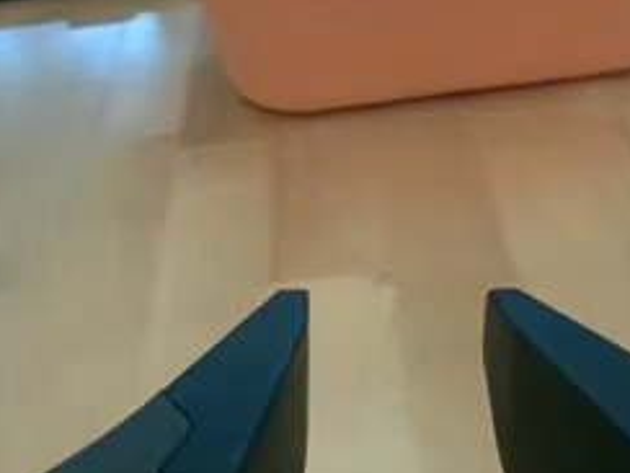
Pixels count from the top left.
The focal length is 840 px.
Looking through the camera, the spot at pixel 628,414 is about 7 centimetres away.
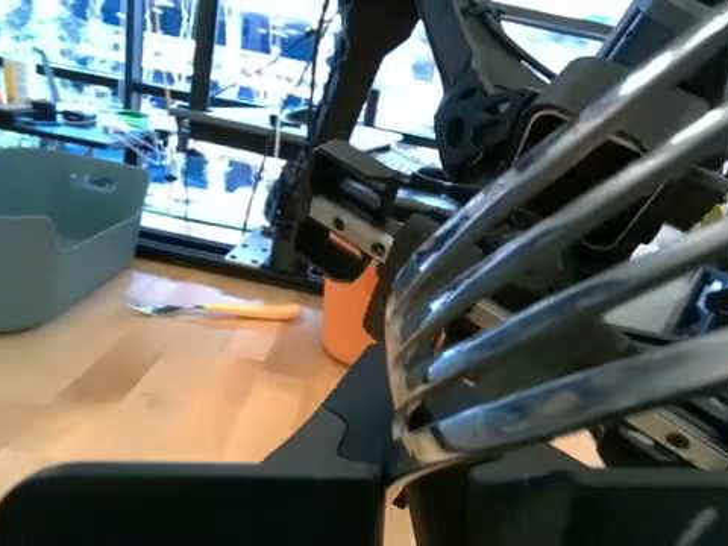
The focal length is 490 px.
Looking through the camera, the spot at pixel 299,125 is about 115 centimetres away.
